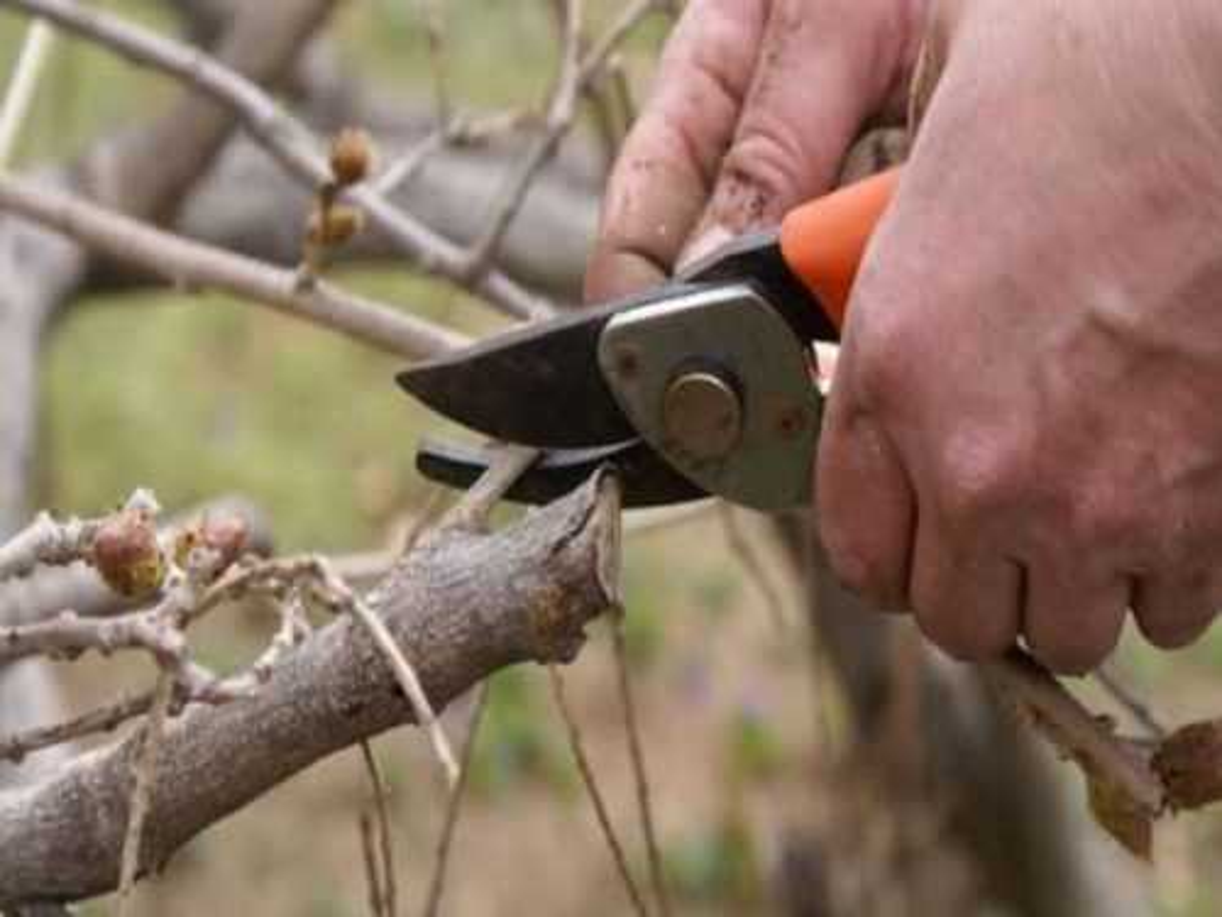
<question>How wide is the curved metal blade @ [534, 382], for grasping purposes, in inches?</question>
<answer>0.9 inches.</answer>
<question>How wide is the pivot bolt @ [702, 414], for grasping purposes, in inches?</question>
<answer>0.6 inches.</answer>
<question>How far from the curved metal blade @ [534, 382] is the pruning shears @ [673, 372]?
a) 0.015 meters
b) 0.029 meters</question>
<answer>b</answer>
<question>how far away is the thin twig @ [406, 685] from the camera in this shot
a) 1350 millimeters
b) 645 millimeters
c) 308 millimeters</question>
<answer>b</answer>
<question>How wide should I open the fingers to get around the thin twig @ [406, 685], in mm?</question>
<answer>3 millimeters.</answer>
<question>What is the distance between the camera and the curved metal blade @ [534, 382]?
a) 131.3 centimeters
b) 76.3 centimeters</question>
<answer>b</answer>
